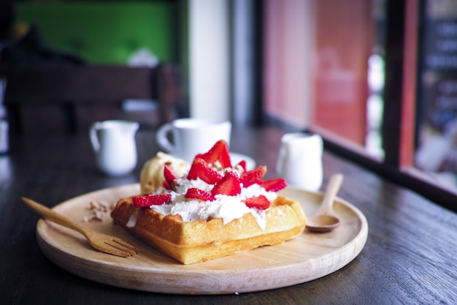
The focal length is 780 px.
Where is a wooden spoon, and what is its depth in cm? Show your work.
Location: (326, 208)
Opposite edges: (319, 232), (339, 173)
Size in pixels = sqrt((339 - 319)**2 + (232 - 173)**2) = 62 px
Physical size ~ 5.9 cm
Depth = focal length * physical size / size in pixels = 780 * 5.9 / 62 = 74.2 cm
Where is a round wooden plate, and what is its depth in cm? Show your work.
Location: (203, 274)
Opposite edges: (39, 245), (358, 254)
Size in pixels = sqrt((358 - 39)**2 + (254 - 245)**2) = 319 px
Physical size ~ 26.2 cm
Depth = focal length * physical size / size in pixels = 780 * 26.2 / 319 = 64.1 cm
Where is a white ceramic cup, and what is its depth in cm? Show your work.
Location: (192, 136)
Opposite edges: (157, 142), (231, 130)
Size in pixels = sqrt((231 - 157)**2 + (142 - 130)**2) = 75 px
Physical size ~ 9.6 cm
Depth = focal length * physical size / size in pixels = 780 * 9.6 / 75 = 99.8 cm
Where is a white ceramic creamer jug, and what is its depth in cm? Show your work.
Location: (301, 160)
Opposite edges: (296, 132), (306, 189)
Size in pixels = sqrt((306 - 296)**2 + (189 - 132)**2) = 58 px
Physical size ~ 6.7 cm
Depth = focal length * physical size / size in pixels = 780 * 6.7 / 58 = 90.1 cm
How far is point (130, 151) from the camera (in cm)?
107.6
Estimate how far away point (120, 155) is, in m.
1.06
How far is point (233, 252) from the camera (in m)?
0.66
